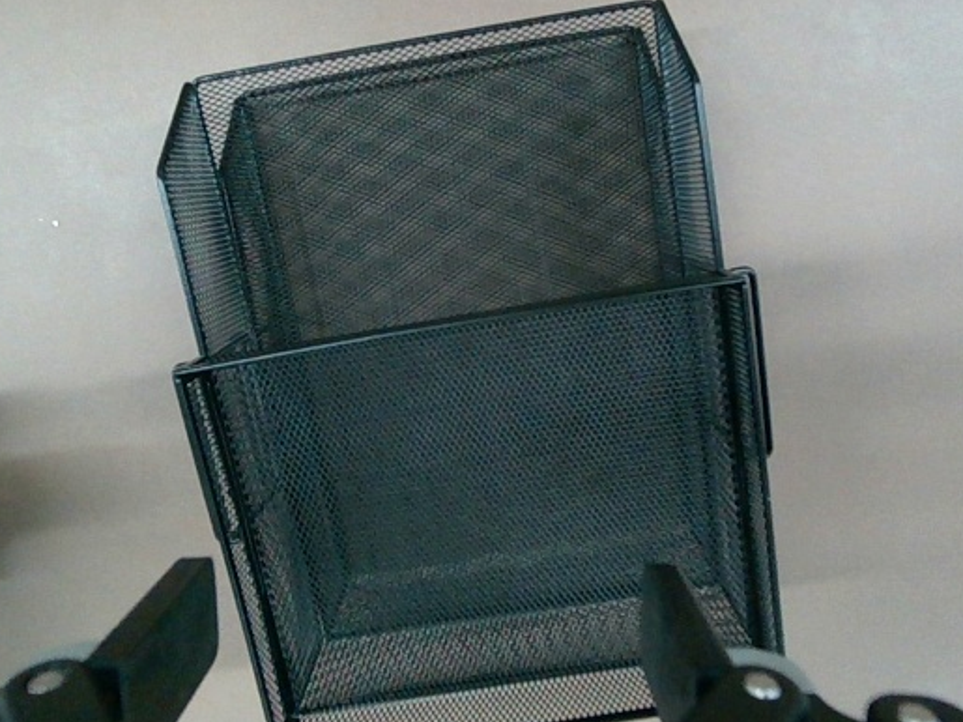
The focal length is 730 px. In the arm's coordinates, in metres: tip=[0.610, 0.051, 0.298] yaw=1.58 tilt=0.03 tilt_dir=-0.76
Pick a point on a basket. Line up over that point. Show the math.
Basket: pixel (444, 500)
Where the gripper would land: (472, 345)
Error right in the image ≈ -0.020 m
Error up in the image ≈ -0.102 m
Image right, in the arm's axes = (cos(yaw), sin(yaw)) = (cos(1.58), sin(1.58)) = (-0.009, 1.000)
Image up, in the arm's axes = (-sin(yaw), cos(yaw)) = (-1.000, -0.009)
Move = error right × image right + error up × image up = -0.020 × (-0.009, 1.000) + (-0.102) × (-1.000, -0.009) = (0.102, -0.019) m
Goal = tip + move = (0.610, 0.051) + (0.102, -0.019) = (0.712, 0.032) m
Length of the move = √(0.102² + (-0.019)²) = 0.104 m
Lined up to begin with (within 0.02 m)? 0.104 ≥ 0.02, so no
